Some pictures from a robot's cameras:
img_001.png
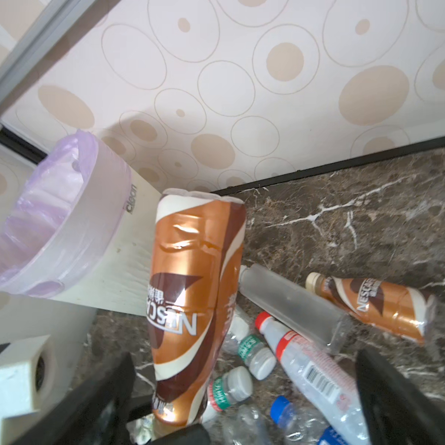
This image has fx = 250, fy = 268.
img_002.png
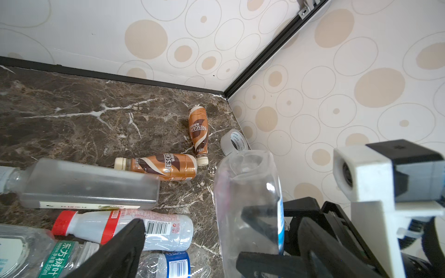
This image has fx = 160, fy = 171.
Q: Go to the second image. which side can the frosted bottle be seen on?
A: left
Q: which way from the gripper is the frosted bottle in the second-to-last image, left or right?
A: right
